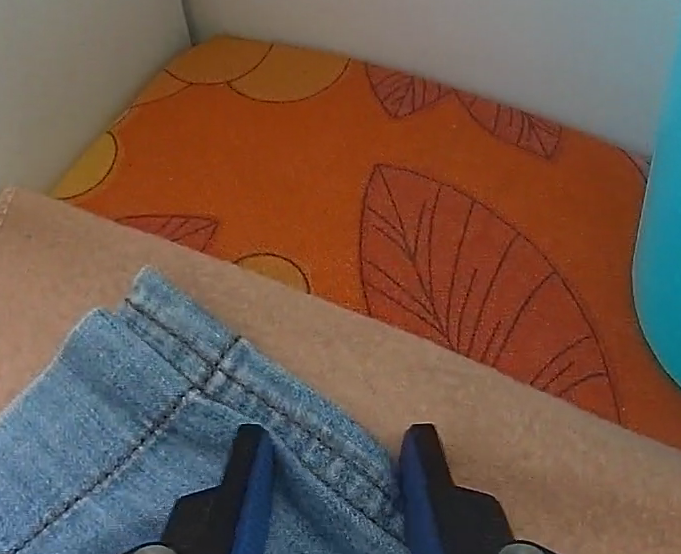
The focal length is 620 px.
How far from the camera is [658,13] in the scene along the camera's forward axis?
13.9 cm

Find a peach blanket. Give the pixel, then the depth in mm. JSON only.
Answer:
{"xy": [550, 422], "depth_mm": 129}

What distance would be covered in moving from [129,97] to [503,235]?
0.145 m

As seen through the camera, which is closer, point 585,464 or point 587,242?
point 585,464

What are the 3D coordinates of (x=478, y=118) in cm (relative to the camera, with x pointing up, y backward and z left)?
(5.0, -18.7, -4.4)

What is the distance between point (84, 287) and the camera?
153 mm

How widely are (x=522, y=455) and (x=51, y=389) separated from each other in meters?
0.111

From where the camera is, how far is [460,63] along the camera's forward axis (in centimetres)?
18.4

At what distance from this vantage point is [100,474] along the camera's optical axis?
12.3 cm

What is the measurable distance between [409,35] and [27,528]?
0.174m

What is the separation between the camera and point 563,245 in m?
0.161

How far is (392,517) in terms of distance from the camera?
0.379ft

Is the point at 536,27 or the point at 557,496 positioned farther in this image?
the point at 536,27

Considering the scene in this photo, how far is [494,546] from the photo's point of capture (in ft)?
0.263

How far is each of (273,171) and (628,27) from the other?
111 mm

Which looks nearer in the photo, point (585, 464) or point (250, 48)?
point (585, 464)

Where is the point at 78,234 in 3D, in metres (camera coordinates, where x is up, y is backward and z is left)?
(0.012, -0.162, 0.074)

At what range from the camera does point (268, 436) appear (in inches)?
4.75
